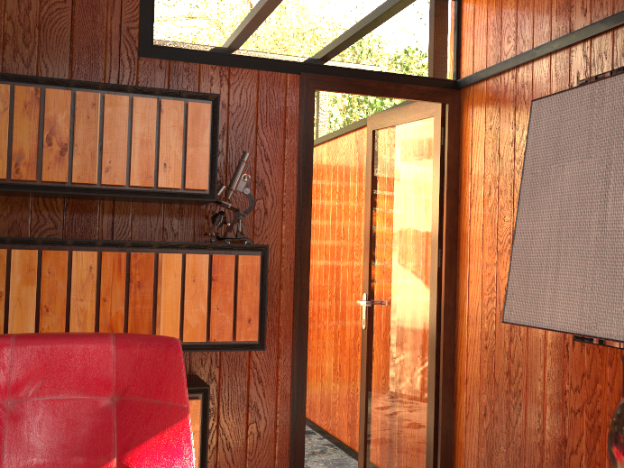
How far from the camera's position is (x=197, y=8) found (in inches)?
127

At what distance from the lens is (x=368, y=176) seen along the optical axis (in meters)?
4.14

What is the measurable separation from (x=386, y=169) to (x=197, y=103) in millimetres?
1371

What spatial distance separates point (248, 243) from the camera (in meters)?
3.02

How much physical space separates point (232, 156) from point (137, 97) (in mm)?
531

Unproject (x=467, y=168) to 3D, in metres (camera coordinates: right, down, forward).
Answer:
(0.68, -0.29, 3.46)

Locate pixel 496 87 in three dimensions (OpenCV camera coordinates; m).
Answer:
(0.76, -0.60, 3.25)

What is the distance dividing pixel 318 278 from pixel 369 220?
4.59 ft

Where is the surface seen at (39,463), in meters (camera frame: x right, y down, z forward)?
(-0.65, 0.55, 1.98)

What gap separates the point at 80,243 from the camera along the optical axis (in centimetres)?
278

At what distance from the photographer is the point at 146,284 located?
2.82 m

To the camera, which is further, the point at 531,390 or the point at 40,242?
the point at 531,390

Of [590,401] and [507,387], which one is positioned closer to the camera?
[590,401]

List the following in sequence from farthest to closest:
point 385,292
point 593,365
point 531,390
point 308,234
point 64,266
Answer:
point 385,292
point 308,234
point 531,390
point 64,266
point 593,365

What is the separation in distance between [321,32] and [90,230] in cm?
125

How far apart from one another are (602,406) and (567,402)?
7.5 inches

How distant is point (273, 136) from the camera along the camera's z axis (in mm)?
3294

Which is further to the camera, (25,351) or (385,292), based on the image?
(385,292)

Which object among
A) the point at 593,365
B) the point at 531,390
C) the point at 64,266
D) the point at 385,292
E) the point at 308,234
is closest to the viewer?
the point at 593,365

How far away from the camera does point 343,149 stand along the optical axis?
5.06m

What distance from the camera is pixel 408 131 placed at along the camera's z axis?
12.6 feet

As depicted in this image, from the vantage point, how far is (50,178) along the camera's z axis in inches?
108

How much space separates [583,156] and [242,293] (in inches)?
85.1
